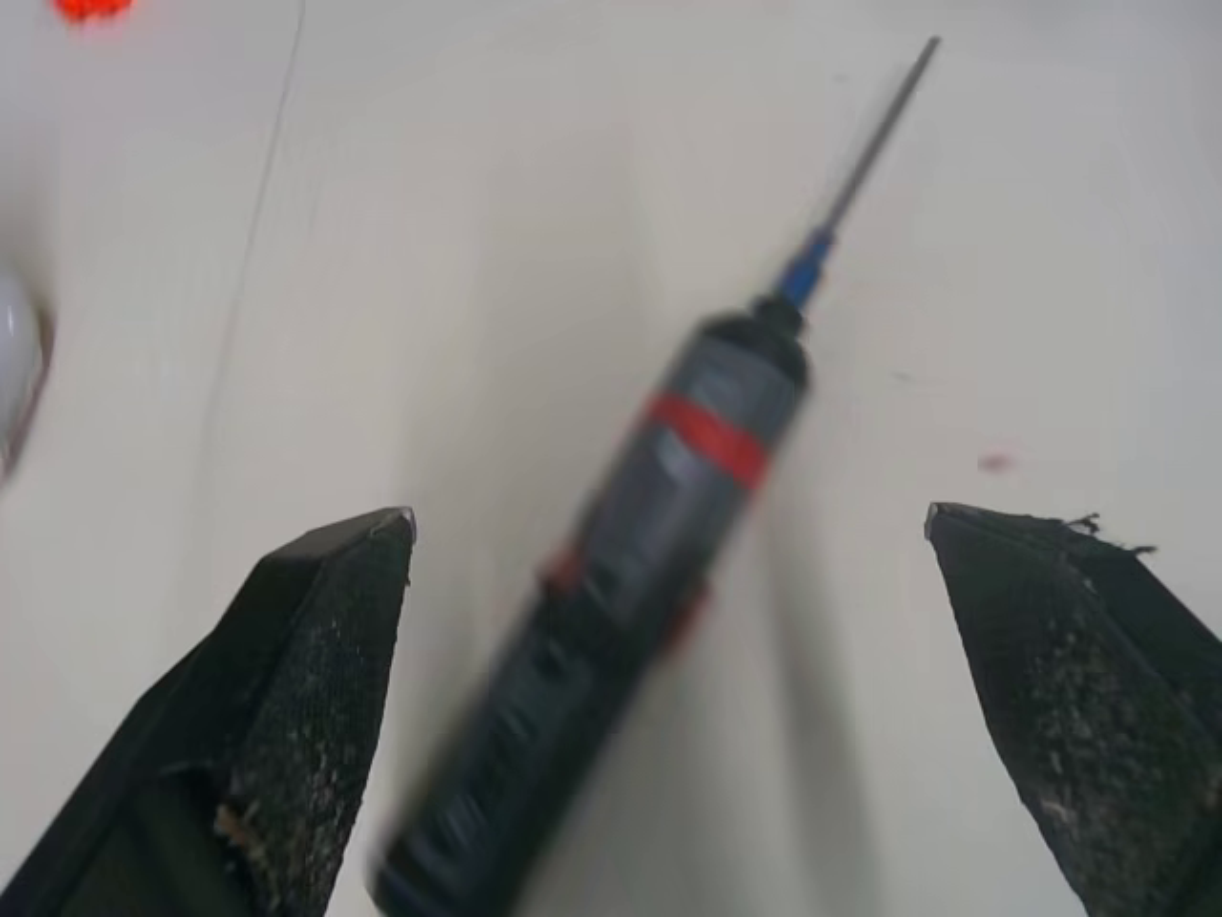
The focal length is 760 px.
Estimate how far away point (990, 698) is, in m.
0.088
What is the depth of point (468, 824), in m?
0.148
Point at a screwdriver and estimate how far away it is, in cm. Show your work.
Pixel: (625, 583)
Edge pixels: (623, 452), (735, 521)
Size in pixels = sqrt((735 - 623)^2 + (521 - 452)^2) = 132 px
Physical size ≈ 3.0 cm
Distance from the camera = focal length * physical size / size in pixels = 760 * 3.0 / 132 = 17.3 cm
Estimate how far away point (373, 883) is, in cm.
15.3
